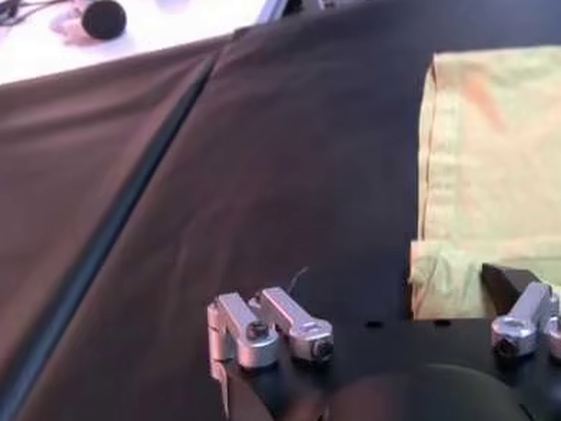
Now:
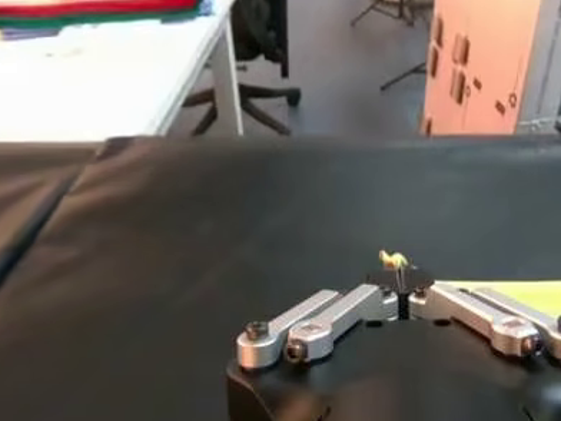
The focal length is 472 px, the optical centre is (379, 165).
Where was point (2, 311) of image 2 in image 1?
[202, 108]
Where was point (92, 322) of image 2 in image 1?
[247, 105]
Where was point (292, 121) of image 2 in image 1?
hidden
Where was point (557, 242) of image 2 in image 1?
[537, 20]
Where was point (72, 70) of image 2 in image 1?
[204, 2]
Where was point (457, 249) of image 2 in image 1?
[462, 37]
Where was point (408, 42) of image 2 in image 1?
out of view
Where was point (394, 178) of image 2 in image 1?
[423, 10]
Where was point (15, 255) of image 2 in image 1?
[200, 88]
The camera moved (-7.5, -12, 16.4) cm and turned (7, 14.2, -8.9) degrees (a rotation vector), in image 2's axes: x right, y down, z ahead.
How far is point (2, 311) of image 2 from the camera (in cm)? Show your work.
In image 1: (202, 108)
Lens distortion: small
Without the rotation = (202, 108) rotated by (-7, -14.2, 8.9) degrees = (64, 122)
Disparity in y = 122 - 311 = -189 px
Pixels from centre = 122 - 165 = -43 px
Depth = (focal length × move down - pixels from centre × move ahead) / disparity = (472 × (-12) - (-43) × 16.4) / (-189) = (-5664 - (-705.2)) / (-189) = -4958.8 / (-189) = 26.2 cm
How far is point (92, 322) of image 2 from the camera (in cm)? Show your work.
In image 1: (247, 105)
Lens distortion: small
Without the rotation = (247, 105) rotated by (-7, -14.2, 8.9) degrees = (119, 129)
Disparity in y = 129 - 322 = -193 px
Pixels from centre = 129 - 165 = -36 px
Depth = (focal length × move down - pixels from centre × move ahead) / disparity = (472 × (-12) - (-36) × 16.4) / (-193) = (-5664 - (-590.4)) / (-193) = -5073.6 / (-193) = 26.3 cm
